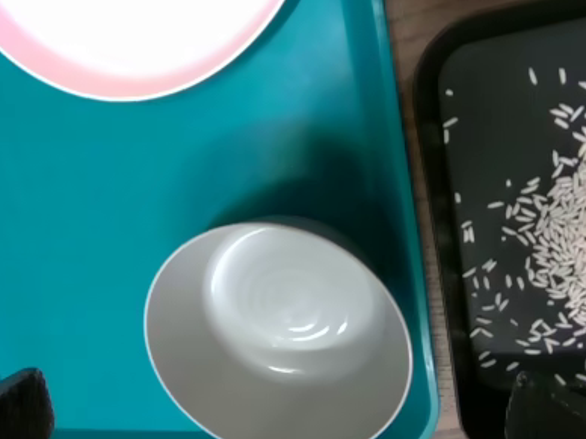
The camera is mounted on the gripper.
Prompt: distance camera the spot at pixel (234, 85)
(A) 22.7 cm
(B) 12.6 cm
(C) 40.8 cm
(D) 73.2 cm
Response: A

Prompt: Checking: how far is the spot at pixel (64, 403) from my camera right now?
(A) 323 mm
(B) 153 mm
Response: A

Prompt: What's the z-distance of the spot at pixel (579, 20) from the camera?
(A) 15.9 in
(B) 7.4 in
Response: B

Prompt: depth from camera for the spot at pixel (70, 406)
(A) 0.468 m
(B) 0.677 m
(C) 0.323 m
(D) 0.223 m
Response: C

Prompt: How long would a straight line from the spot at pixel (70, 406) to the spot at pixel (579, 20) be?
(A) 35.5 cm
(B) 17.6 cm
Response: A

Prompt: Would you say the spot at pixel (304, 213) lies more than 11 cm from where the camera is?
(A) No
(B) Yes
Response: B

